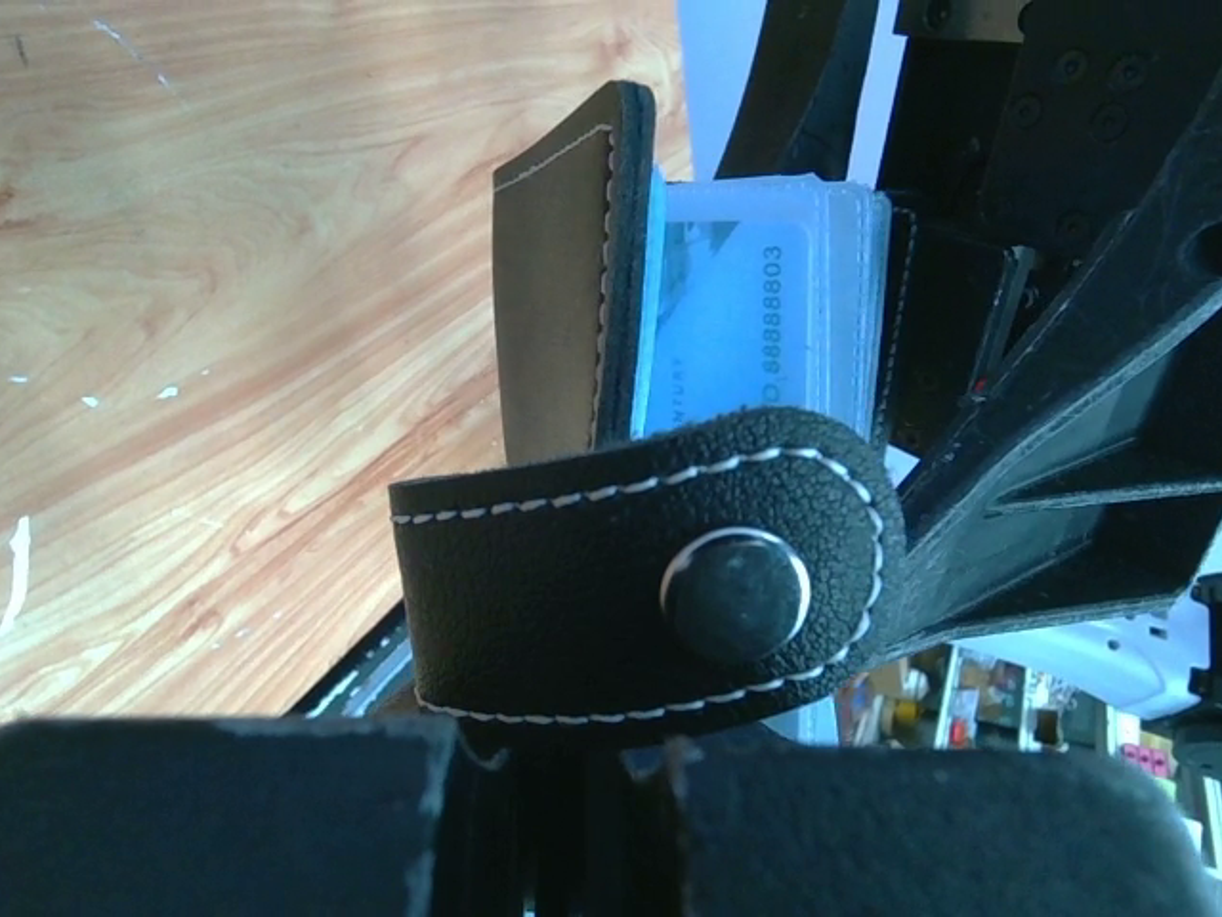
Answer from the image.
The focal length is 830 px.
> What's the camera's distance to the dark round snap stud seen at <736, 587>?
Close to 7.8 centimeters.
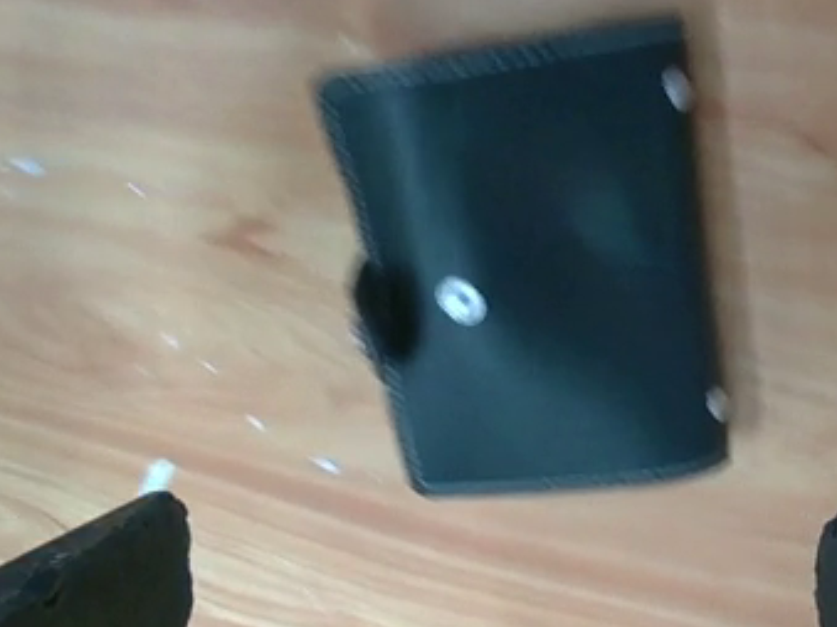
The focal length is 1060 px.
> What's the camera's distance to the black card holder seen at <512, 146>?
Close to 24.3 centimeters.
